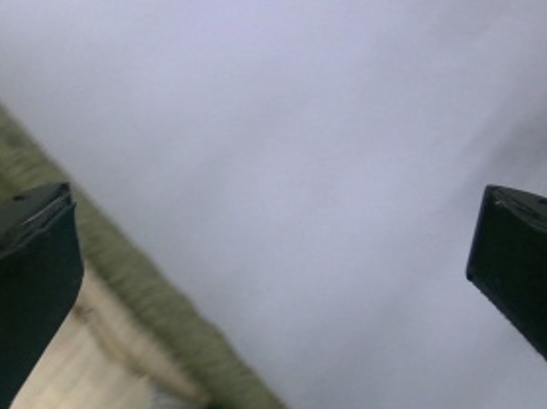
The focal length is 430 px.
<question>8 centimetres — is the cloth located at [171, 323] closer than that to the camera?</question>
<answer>No</answer>
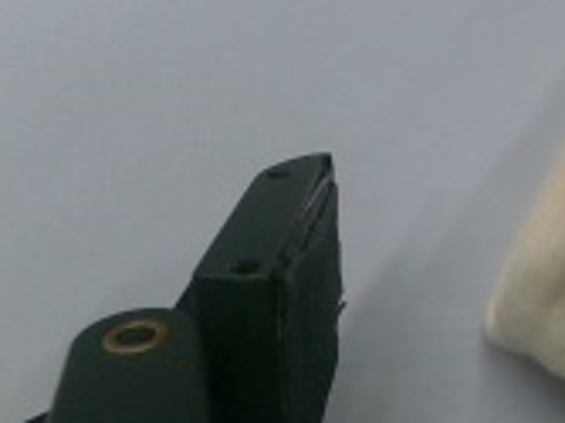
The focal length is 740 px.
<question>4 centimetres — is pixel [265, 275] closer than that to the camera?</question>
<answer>No</answer>
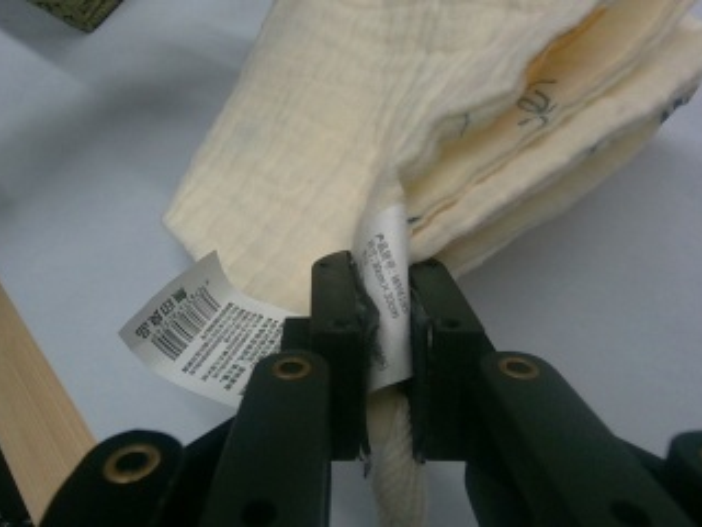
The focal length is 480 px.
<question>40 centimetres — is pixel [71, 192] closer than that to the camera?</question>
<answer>Yes</answer>
